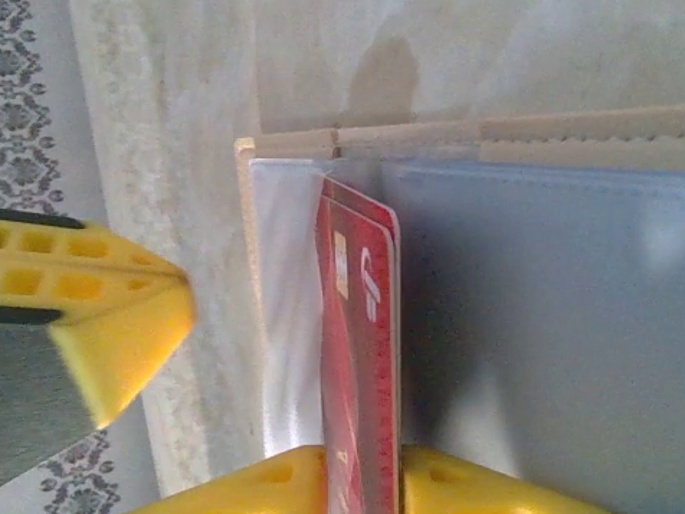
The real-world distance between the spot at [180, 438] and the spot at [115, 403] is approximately 28 centimeters.
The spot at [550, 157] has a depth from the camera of 7 centimeters.
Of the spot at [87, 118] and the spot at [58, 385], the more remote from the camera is the spot at [87, 118].
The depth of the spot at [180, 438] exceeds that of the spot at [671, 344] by 33 centimeters.
